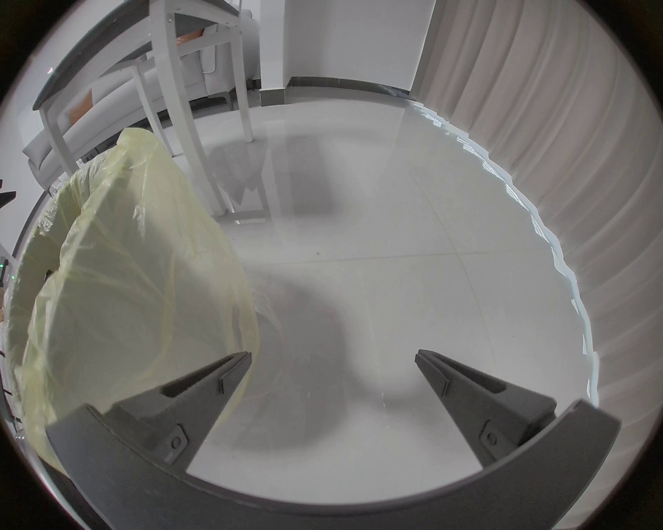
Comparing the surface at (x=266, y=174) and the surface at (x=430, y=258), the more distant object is the surface at (x=266, y=174).
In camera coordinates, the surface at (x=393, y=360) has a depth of 9.5 in.
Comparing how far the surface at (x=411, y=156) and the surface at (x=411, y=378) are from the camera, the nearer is the surface at (x=411, y=378).
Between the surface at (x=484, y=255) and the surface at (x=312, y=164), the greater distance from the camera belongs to the surface at (x=312, y=164).
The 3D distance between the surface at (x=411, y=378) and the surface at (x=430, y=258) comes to 9.1 in.
